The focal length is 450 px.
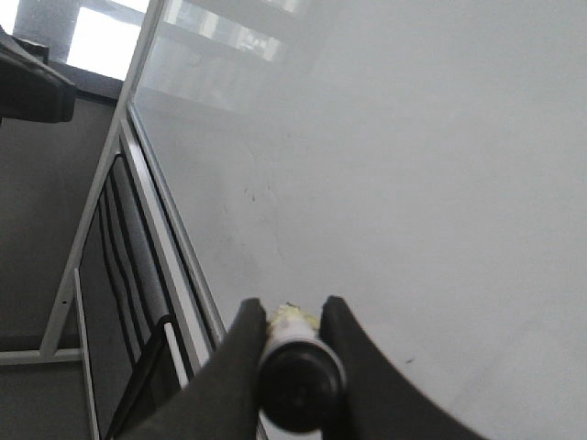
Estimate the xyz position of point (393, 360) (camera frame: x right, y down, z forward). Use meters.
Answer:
(0.059, 0.092, 0.277)

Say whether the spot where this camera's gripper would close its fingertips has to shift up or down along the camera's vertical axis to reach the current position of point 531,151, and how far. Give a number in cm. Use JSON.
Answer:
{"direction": "up", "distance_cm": 6.1}

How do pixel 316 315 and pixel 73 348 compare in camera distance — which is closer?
pixel 316 315

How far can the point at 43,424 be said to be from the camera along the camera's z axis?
1.052 meters

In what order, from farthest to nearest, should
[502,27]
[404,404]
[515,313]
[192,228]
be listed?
[192,228], [502,27], [515,313], [404,404]

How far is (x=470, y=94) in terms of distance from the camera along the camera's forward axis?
0.835 feet

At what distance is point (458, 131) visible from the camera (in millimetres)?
258

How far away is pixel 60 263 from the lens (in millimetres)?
998

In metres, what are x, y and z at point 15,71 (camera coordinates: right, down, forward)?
(-0.134, -0.066, 0.215)

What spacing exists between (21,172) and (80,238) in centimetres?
17.4

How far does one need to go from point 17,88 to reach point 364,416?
0.228 meters

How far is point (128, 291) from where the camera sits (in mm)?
655

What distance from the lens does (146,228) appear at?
659 mm

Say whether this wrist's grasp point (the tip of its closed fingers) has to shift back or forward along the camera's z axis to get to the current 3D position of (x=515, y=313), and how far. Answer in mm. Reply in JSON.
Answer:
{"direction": "forward", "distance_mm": 104}

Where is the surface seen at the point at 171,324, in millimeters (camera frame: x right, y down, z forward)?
(-154, 140, 550)

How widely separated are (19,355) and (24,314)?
13.3 cm

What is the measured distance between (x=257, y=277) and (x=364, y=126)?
0.556ft

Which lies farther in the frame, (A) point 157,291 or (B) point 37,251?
(B) point 37,251

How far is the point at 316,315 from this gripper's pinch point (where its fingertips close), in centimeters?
22.5

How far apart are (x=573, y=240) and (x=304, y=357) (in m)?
0.178

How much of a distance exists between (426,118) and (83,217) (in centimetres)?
82.1

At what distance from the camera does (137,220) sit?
2.233 feet

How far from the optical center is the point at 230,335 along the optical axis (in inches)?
3.62

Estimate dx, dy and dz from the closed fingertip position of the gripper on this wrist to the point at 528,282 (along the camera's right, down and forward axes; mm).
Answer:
(111, 3, 101)

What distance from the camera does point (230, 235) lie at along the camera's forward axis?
45.2 cm

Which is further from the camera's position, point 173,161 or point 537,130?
point 173,161

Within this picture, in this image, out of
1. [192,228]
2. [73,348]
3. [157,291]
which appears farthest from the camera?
[73,348]
